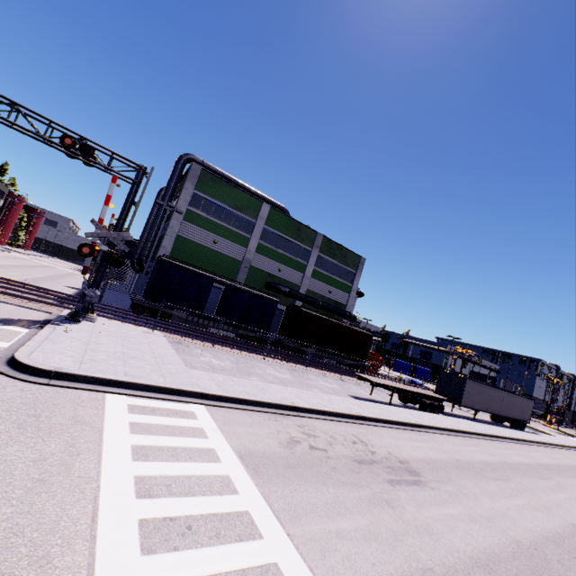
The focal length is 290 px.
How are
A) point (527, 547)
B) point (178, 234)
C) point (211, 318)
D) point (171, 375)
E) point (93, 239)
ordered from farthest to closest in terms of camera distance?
1. point (178, 234)
2. point (211, 318)
3. point (93, 239)
4. point (171, 375)
5. point (527, 547)

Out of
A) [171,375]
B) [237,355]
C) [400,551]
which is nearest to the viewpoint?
[400,551]

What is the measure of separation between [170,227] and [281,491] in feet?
83.9

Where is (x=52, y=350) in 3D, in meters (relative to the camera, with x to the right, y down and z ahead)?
(-7.55, 2.01, 9.23)

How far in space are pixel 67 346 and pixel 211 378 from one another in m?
5.22

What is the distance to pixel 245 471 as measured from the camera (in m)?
6.41

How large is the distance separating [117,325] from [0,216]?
240 ft

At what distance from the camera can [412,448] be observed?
1220 cm

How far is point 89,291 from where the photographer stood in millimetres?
14289

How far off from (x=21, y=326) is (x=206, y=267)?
711 inches

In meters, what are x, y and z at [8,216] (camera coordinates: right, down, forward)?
(-62.89, -16.10, 64.81)

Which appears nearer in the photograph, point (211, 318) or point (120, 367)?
point (120, 367)

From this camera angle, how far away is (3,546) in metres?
3.28

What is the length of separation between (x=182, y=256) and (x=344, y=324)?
18497mm

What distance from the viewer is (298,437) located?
9.32 m

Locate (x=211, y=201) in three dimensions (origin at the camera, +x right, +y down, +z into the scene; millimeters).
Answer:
(-7748, -8745, 29000)

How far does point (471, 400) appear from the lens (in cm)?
2753

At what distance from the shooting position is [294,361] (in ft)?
88.1

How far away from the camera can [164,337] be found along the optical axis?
17453mm

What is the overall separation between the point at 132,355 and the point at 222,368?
19.1ft

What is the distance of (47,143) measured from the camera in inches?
577

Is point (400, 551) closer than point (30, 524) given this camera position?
No

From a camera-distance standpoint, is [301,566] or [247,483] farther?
[247,483]
